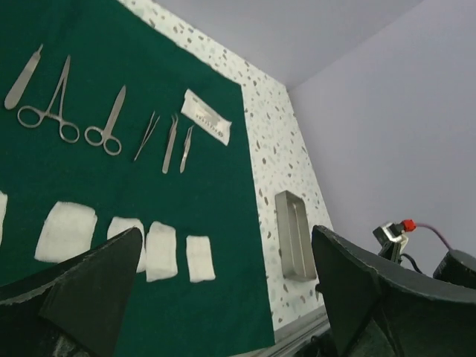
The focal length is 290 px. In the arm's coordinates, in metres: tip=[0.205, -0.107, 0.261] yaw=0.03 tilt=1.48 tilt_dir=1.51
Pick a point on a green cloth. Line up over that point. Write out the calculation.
Green cloth: at (175, 316)
Going straight down, the gripper lands at: (56, 301)
Error right in the image ≈ 0.147 m
Error up in the image ≈ 0.005 m (as if seen from straight overhead; perspective puts the point's pixel below the landing spot)
Image right, in the arm's axes = (cos(yaw), sin(yaw)) = (cos(0.03), sin(0.03)) = (1.000, 0.030)
Image up, in the arm's axes = (-sin(yaw), cos(yaw)) = (-0.030, 1.000)
Move = error right × image right + error up × image up = 0.147 × (1.000, 0.030) + 0.005 × (-0.030, 1.000) = (0.147, 0.009) m
Target = tip + move = (0.205, -0.107) + (0.147, 0.009) = (0.352, -0.098) m
Distance to move = √(0.147² + 0.009²) = 0.147 m
Lined up already (within 0.02 m)? 0.147 ≥ 0.02, so no
